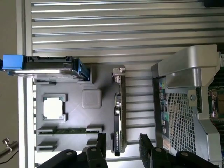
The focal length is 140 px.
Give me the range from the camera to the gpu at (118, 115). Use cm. 26.2 cm
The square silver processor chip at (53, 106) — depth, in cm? 31.9 cm
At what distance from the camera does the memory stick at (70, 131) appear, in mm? 319 mm
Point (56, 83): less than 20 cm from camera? no
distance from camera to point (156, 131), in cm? 32.8 cm
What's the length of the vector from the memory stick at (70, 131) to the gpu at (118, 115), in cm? 13.3 cm
